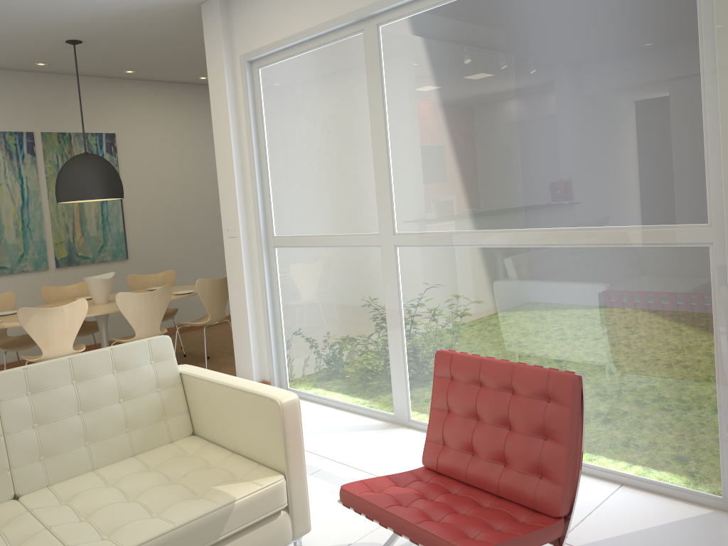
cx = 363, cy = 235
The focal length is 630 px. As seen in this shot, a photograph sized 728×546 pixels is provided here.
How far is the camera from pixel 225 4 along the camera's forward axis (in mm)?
4955

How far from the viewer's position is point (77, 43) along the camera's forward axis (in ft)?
19.3

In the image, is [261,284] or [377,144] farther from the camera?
[261,284]

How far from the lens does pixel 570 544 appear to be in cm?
263

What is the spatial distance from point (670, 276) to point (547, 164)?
80 centimetres

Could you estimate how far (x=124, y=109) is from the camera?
24.8 feet

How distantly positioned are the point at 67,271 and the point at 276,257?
3.39 meters

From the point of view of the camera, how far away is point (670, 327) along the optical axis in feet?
9.46

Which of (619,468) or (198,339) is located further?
(198,339)

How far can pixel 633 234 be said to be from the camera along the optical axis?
295 cm

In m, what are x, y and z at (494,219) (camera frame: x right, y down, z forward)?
(0.73, -0.09, 3.50)

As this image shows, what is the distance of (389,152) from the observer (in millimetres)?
4001

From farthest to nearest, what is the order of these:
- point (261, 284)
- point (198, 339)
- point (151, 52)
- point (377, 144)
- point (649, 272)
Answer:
1. point (198, 339)
2. point (151, 52)
3. point (261, 284)
4. point (377, 144)
5. point (649, 272)

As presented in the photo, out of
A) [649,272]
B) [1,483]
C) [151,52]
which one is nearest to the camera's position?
[1,483]

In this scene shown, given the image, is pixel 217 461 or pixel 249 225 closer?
pixel 217 461

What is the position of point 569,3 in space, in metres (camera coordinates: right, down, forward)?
(1.00, -1.13, 3.07)

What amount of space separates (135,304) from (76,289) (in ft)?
5.22

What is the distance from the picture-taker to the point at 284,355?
16.5ft

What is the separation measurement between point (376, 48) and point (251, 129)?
1393 mm

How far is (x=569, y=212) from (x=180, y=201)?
5.96 m

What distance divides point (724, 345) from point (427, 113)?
198 cm

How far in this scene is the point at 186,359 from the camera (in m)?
6.57

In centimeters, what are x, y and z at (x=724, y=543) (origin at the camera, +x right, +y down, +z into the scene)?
(146, 124, 255)
